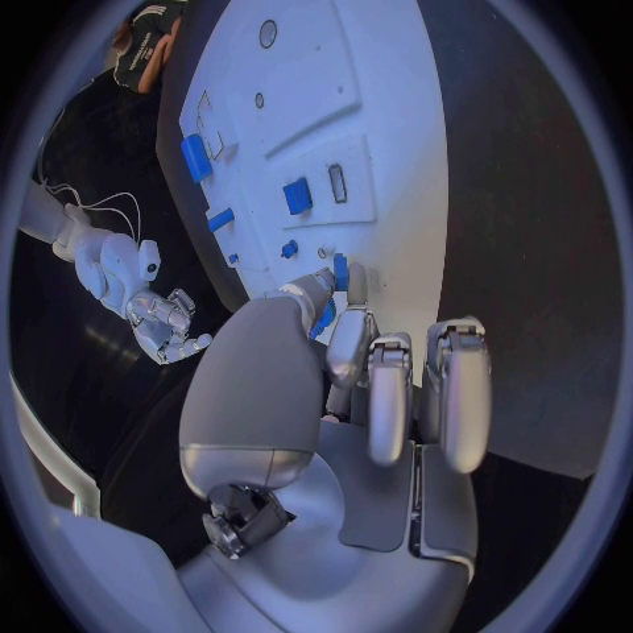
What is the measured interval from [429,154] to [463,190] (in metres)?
0.028

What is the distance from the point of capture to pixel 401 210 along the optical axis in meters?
0.115

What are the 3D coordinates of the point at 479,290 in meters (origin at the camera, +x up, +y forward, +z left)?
(0.016, 0.105, -0.124)

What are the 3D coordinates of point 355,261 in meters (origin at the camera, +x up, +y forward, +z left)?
(0.043, 0.170, -0.035)

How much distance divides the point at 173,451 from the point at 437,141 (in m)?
1.068

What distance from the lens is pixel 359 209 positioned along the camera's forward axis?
129mm

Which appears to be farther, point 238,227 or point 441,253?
point 238,227

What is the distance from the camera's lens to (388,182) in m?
0.109

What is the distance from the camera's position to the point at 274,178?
0.164 meters

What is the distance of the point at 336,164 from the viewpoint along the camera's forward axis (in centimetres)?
11.7

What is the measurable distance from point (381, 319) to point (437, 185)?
0.125 m

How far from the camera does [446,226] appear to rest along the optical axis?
3.94 inches

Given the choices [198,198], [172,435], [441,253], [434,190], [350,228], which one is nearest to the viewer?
[434,190]

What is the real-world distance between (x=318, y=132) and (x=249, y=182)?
120mm

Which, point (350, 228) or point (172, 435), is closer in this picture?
point (350, 228)

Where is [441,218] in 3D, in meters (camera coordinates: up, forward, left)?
(0.054, 0.099, -0.084)

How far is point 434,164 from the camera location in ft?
0.270

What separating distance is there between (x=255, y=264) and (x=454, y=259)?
270mm

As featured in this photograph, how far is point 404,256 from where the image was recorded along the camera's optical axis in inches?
5.31

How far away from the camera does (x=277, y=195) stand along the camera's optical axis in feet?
0.575

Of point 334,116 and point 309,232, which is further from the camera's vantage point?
point 309,232

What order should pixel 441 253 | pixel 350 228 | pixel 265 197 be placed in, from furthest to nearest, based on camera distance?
pixel 265 197 → pixel 350 228 → pixel 441 253

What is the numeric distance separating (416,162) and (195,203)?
1.549 feet
